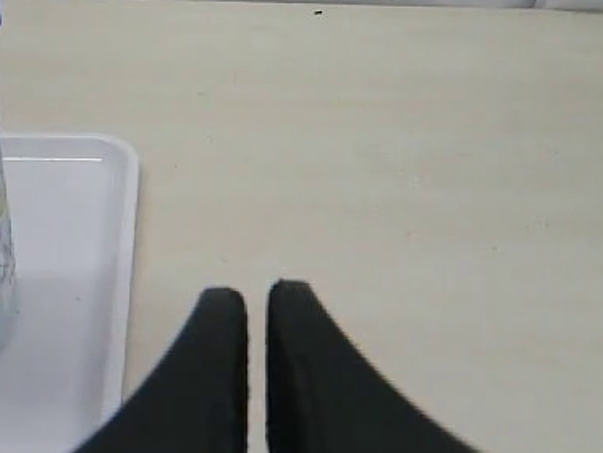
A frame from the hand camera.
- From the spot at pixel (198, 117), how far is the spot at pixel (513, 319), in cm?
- ~23.1 centimetres.
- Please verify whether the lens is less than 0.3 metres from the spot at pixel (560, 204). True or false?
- False.
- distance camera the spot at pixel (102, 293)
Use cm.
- ~37.7 centimetres.
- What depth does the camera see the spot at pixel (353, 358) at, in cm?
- ~9.4 centimetres.
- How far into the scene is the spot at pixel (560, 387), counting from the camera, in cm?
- ~36.7 centimetres.
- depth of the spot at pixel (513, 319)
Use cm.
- ~39.6 centimetres.
